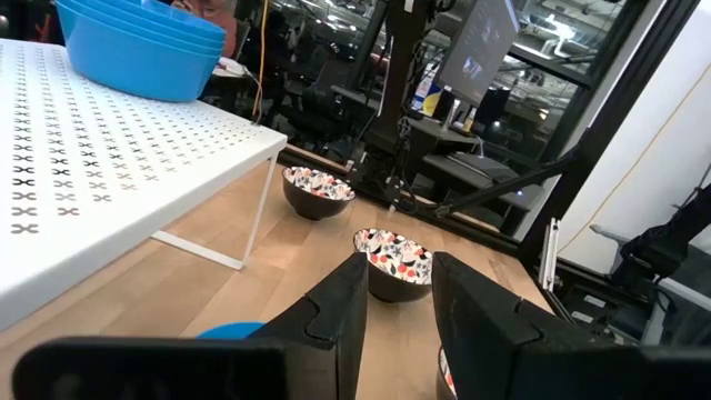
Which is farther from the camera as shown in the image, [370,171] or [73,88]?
[370,171]

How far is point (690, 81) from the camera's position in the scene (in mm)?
2090

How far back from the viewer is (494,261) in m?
0.724

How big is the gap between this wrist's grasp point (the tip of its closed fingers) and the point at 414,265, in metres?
0.389

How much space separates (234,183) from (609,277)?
83.9 cm

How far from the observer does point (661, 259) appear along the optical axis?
2.414 feet

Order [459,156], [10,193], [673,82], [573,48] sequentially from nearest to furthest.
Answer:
[10,193], [459,156], [673,82], [573,48]

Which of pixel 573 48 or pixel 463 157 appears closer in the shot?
pixel 463 157

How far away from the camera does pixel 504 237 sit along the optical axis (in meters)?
0.836

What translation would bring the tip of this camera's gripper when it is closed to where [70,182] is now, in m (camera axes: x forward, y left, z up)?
(0.037, 0.129, 0.028)

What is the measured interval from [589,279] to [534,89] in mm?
2822

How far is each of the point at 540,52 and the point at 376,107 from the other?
2580mm

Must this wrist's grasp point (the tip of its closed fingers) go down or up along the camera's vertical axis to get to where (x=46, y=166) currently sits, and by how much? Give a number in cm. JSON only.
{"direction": "up", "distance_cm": 3.5}

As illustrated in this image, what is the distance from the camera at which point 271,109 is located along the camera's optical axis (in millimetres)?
3125

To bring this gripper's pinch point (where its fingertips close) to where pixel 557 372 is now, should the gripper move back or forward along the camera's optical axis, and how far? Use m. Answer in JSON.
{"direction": "back", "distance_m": 0.064}

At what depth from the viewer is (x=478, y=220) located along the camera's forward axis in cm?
90.5

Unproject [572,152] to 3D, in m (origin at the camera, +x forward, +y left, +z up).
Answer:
(0.729, -0.437, 0.105)

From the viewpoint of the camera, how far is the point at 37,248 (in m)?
0.110

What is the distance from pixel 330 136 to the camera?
2.857m

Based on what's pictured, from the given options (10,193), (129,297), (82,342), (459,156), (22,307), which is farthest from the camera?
(459,156)

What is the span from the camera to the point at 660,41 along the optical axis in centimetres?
62.3

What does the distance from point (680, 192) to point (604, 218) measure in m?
0.462

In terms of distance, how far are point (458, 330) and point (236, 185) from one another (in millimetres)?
558

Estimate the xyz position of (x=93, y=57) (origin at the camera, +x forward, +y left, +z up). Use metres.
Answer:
(0.248, 0.185, 0.103)

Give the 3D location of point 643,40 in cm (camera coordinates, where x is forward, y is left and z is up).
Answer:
(63.9, -51.2, 29.4)

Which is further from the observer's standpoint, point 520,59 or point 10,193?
point 520,59

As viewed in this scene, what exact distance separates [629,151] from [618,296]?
1.958 meters
